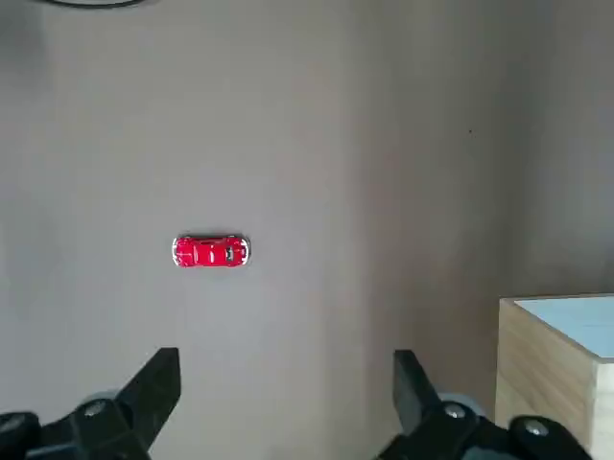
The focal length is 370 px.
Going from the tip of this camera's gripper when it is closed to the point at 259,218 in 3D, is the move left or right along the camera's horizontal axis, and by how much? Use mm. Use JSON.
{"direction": "left", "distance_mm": 67}

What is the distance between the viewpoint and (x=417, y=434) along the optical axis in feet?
0.278

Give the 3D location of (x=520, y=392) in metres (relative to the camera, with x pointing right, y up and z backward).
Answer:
(0.316, -0.235, -0.550)

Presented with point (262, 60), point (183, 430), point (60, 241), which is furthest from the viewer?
point (183, 430)

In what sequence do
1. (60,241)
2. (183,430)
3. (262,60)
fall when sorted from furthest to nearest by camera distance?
(183,430) > (60,241) > (262,60)

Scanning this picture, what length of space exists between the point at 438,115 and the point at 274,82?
24.3cm

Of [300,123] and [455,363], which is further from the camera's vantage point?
[455,363]

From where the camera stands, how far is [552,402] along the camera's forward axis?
1.552 feet

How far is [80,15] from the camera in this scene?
52.5 centimetres

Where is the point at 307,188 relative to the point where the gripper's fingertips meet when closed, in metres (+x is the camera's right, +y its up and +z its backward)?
(0.007, 0.121, -0.405)

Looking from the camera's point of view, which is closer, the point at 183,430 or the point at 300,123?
the point at 300,123

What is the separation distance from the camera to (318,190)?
562 millimetres

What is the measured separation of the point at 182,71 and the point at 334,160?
25.4 cm

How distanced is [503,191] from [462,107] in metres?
0.139

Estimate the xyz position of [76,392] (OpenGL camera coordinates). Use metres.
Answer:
(-0.395, -0.268, -0.627)

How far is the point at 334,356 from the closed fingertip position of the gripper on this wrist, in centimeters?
47.8

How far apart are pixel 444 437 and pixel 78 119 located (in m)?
0.635

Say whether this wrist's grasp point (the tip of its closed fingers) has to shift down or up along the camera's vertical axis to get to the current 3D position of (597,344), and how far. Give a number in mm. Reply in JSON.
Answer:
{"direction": "down", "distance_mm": 75}

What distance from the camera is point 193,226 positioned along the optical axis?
57.5 cm

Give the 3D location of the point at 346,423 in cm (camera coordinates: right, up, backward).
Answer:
(6.5, -32.0, -63.0)

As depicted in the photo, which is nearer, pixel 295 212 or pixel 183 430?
pixel 295 212

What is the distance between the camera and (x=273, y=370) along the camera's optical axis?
2.016 feet

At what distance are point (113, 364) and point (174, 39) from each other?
52.2 cm

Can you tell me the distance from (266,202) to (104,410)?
0.479 metres

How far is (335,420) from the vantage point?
2.063 feet

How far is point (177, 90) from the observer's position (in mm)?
540

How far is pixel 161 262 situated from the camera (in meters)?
0.586
